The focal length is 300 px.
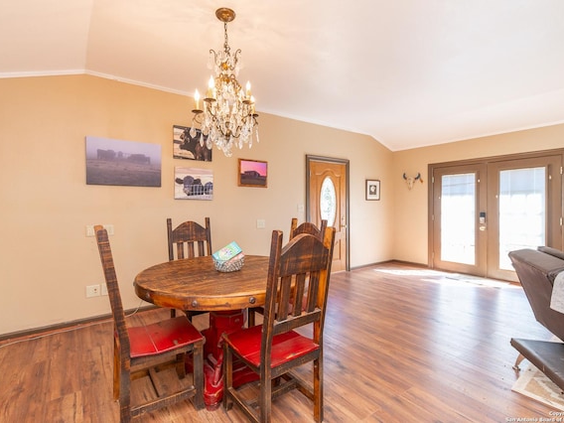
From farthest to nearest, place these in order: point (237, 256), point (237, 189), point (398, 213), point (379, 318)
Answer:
point (398, 213)
point (237, 189)
point (379, 318)
point (237, 256)

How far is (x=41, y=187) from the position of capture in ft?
8.95

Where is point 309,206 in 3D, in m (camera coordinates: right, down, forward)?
(0.44, -0.09, 4.78)

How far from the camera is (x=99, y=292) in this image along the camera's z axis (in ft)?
9.93

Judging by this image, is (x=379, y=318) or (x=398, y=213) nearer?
(x=379, y=318)

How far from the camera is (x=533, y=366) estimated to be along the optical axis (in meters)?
2.24

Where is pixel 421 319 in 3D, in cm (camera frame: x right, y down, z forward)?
(149, 116, 321)

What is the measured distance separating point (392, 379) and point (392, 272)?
3.43 metres

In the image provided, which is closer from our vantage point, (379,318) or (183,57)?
(183,57)

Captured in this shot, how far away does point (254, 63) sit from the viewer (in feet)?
9.31

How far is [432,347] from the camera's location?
8.51ft

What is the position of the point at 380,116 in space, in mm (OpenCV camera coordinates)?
(1541, -1484, 4672)

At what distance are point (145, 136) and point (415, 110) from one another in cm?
369

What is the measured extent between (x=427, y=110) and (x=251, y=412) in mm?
4378

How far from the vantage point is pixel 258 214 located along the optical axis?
4202 mm

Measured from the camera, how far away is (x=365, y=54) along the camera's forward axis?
270 cm

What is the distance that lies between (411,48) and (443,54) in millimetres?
346

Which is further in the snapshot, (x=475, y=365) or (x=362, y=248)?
(x=362, y=248)

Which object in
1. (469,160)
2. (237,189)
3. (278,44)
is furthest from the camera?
(469,160)

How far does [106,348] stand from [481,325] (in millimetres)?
3568

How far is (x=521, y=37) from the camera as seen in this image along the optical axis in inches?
96.2

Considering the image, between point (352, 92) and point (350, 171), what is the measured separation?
1.93 metres

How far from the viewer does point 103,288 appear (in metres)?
3.04
